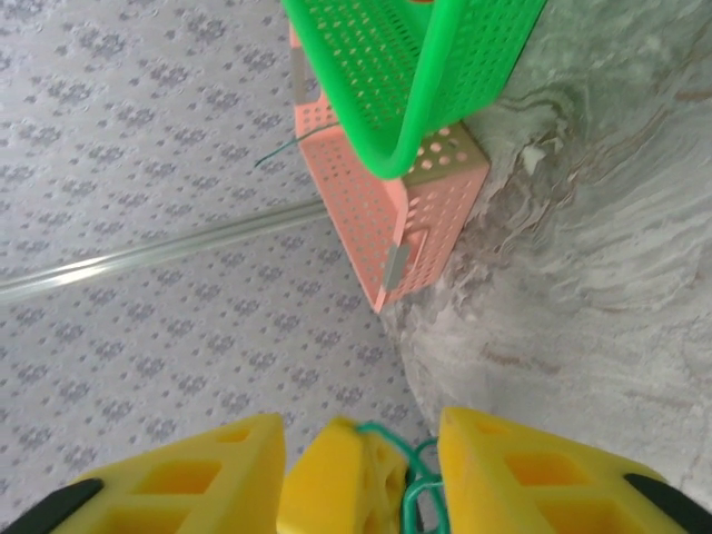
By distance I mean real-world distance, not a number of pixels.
How distant is point column 53, row 172 from point column 522, row 362?
72 cm.
How far apart are point column 333, row 152 and point column 303, row 366 in real space, point to point?
41 cm.
Under 40 cm from the camera, point column 333, row 152?
Nope.
So how far away from us is point column 303, row 366 in this picture?
81 cm.
Could you estimate how far point column 522, row 362 is from the camera?
39 cm.
I want to know how far point column 689, row 322 is from the camera.
22 cm.
Estimate the distance between the camera and point column 53, row 172.
67 cm.
